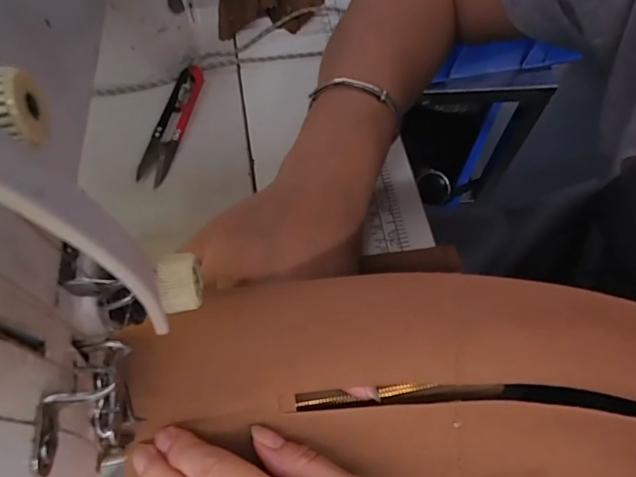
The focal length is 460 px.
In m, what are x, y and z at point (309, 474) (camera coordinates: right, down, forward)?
(-0.004, 0.114, 0.223)

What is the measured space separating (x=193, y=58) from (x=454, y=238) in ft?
0.98

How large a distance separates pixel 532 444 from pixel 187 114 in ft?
1.03

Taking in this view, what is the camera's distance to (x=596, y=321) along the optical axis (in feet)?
0.64

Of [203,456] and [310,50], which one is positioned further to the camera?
[310,50]

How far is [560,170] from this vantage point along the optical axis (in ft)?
3.00

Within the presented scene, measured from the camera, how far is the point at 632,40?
0.861ft

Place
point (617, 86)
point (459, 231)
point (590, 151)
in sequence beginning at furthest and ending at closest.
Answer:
point (590, 151) → point (459, 231) → point (617, 86)

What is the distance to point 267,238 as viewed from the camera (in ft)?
0.79

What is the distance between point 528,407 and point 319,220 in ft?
0.47

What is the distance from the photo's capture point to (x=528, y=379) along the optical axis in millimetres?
224

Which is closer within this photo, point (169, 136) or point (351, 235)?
point (351, 235)

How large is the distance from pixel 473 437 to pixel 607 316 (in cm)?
9.5

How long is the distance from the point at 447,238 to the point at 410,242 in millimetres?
186

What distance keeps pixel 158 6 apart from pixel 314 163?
0.556 ft

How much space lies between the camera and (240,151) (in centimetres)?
34.1

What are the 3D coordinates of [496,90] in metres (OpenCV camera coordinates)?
(0.284, -0.234, 0.730)

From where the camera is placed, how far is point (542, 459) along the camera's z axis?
0.774ft

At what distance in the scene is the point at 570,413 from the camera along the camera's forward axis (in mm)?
228

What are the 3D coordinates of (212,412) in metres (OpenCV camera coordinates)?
(-0.056, 0.092, 0.244)

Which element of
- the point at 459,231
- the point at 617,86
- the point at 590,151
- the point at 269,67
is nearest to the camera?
the point at 617,86

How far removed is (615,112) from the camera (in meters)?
0.29

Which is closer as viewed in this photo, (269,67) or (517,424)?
(517,424)
